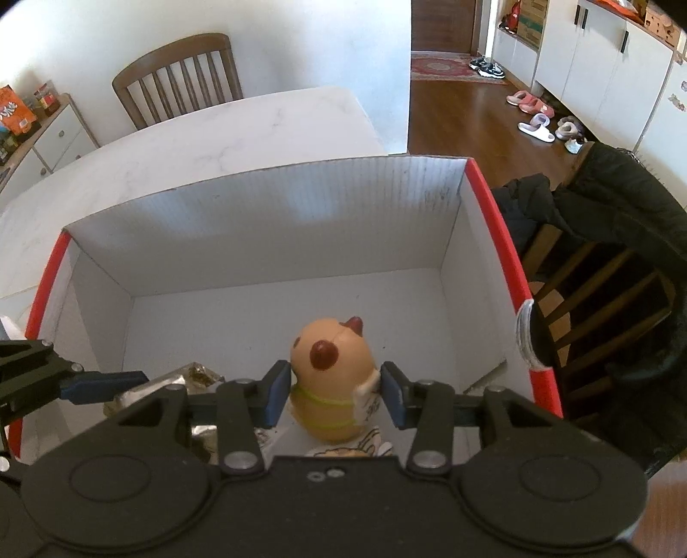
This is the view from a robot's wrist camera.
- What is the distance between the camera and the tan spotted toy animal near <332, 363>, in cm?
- Roughly 12.4 cm.
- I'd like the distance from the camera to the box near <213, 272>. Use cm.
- It's 23.3 cm away.
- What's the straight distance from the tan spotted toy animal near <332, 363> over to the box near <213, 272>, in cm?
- roughly 15.0 cm
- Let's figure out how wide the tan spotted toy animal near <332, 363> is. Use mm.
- I'd say 34 mm.
